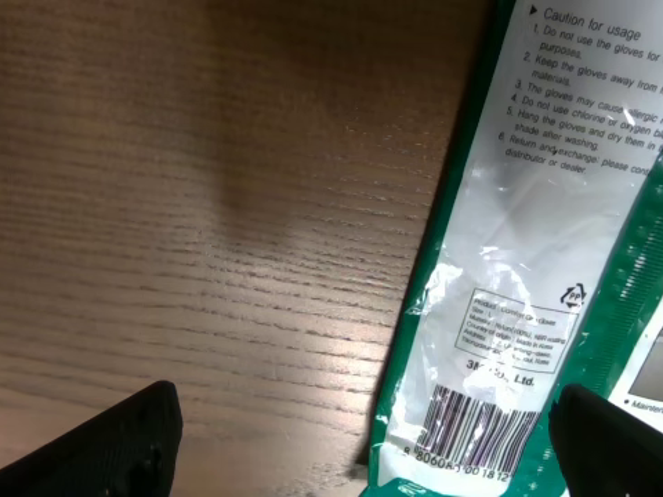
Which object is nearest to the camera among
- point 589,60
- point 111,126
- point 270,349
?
point 589,60

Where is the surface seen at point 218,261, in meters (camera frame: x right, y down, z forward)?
(-0.035, 0.004, 0.144)

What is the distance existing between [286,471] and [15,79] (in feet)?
0.51

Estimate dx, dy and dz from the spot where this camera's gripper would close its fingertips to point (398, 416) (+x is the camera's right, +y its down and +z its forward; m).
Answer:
(0.017, 0.024, 0.057)

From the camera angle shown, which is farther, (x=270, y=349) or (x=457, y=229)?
(x=270, y=349)

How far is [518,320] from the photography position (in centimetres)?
13.4

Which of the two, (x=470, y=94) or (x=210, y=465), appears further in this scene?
(x=210, y=465)

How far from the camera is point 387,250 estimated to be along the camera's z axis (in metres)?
0.14

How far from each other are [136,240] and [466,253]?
0.332 ft

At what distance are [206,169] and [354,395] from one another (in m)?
0.09

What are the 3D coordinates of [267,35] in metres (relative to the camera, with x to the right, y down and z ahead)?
(-0.017, -0.057, 0.121)

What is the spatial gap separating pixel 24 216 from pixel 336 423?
0.400ft

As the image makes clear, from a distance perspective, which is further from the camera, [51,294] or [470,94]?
[51,294]

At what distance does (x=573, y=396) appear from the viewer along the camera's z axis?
0.269ft

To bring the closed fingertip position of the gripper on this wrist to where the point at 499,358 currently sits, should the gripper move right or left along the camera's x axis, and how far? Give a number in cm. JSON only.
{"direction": "right", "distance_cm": 4.8}

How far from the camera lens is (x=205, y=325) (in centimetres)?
15.2

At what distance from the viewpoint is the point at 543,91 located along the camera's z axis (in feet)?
0.37

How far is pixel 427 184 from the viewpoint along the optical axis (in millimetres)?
131

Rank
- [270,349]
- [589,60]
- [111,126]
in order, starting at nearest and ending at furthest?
[589,60], [111,126], [270,349]

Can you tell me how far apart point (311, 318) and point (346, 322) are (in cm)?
1.1

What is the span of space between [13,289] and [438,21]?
0.506 ft

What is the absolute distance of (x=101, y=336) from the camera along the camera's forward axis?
15.6 centimetres

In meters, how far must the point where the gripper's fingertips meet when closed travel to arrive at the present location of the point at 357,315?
0.05

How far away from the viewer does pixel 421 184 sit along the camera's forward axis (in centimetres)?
13.2

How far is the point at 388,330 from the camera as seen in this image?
149 millimetres

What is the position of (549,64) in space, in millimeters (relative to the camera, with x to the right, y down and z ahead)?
(56, -47, 111)

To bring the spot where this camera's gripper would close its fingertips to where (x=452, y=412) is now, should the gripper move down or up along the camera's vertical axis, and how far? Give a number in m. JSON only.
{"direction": "down", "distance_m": 0.021}
